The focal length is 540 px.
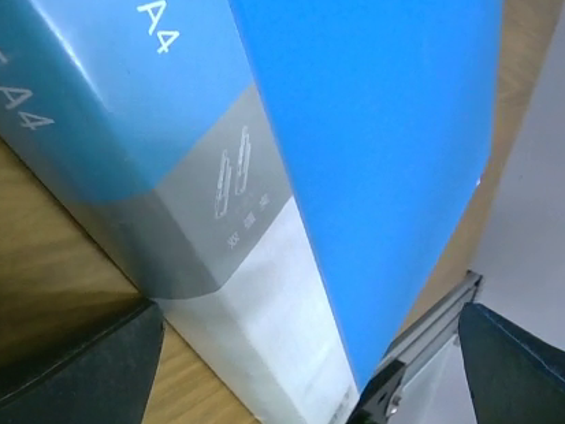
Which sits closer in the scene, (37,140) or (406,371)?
(37,140)

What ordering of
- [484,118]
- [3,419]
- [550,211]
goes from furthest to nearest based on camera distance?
1. [550,211]
2. [484,118]
3. [3,419]

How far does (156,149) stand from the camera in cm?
10.3

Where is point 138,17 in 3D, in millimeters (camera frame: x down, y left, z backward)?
(-32, 23, -92)

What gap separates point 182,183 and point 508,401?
3.17 inches

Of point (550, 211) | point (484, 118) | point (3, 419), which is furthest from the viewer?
point (550, 211)

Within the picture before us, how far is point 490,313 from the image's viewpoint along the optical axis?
0.415 feet

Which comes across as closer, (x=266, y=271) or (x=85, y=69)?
(x=85, y=69)

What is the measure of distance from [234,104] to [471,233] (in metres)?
0.422

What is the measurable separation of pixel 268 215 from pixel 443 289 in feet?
1.249

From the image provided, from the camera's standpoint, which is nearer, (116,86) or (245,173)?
(116,86)

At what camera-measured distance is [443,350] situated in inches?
23.15

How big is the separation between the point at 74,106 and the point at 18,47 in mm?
11

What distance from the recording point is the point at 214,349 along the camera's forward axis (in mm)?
167

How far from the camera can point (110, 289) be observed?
5.44 inches

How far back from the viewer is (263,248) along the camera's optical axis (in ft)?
0.485

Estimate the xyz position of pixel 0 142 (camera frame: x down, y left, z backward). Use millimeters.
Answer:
(-12, 51, -103)

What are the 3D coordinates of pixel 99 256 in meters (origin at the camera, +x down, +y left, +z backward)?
(0.011, 0.044, -0.132)

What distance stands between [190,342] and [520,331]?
0.324ft

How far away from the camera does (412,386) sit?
1.686ft

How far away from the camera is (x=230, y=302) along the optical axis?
14.5cm

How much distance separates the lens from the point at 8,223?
11.0cm

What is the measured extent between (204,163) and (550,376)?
7.9 cm
